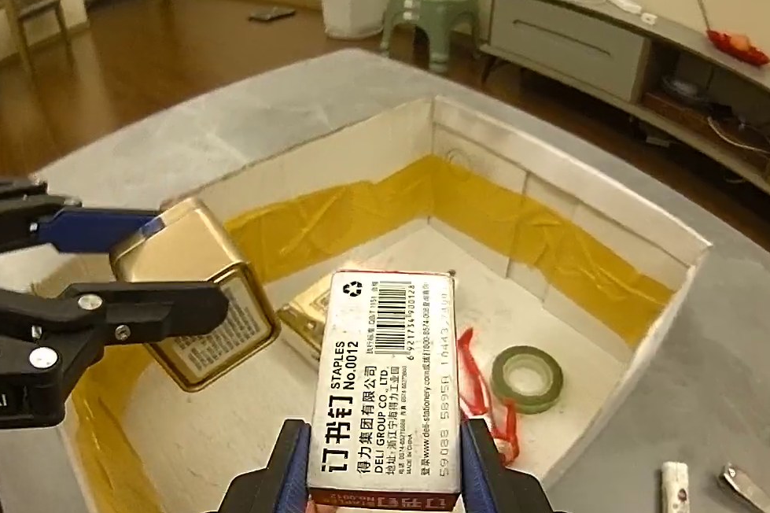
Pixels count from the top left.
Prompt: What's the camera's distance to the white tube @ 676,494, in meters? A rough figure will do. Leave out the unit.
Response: 0.24

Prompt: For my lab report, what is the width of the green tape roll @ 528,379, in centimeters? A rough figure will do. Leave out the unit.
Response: 5

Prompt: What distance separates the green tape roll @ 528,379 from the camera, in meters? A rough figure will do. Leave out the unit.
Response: 0.31

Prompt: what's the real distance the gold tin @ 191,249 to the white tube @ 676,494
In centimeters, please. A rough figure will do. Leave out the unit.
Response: 29

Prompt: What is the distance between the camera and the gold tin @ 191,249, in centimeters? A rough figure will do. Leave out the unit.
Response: 16

